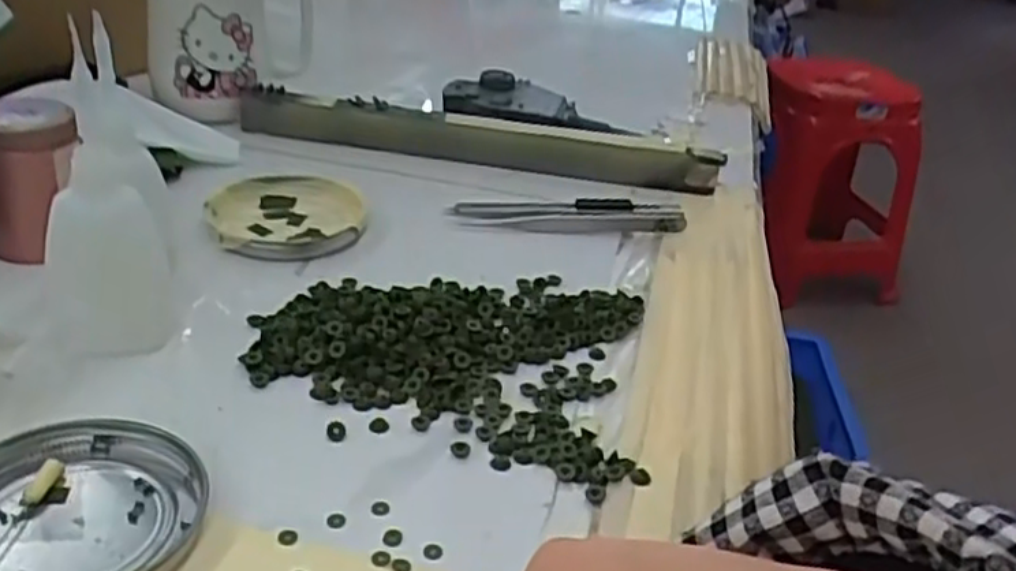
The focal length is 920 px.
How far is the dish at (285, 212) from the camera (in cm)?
48.2
